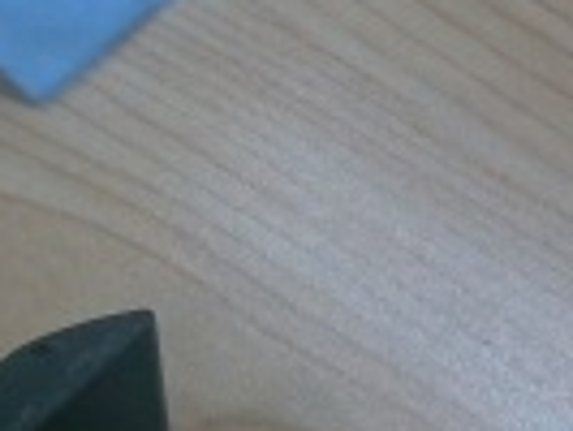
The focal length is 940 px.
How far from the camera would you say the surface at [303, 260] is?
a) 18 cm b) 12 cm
b

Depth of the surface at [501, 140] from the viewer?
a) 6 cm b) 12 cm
b

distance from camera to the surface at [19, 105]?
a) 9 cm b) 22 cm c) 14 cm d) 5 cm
c

